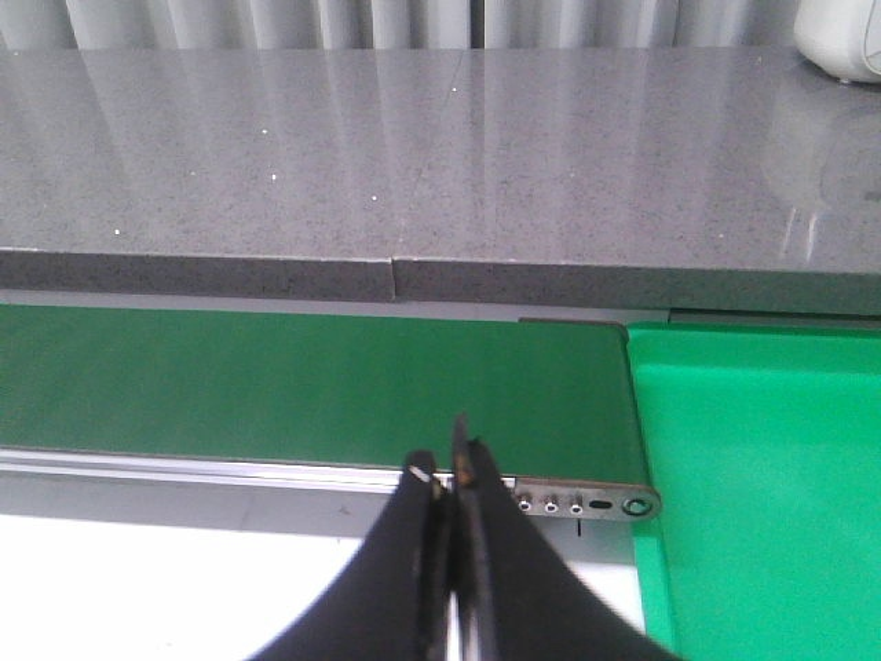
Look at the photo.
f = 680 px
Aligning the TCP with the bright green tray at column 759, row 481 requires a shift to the right.
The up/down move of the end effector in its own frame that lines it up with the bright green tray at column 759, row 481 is 20.0 cm down.
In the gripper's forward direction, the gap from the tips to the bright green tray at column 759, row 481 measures 30.2 cm.
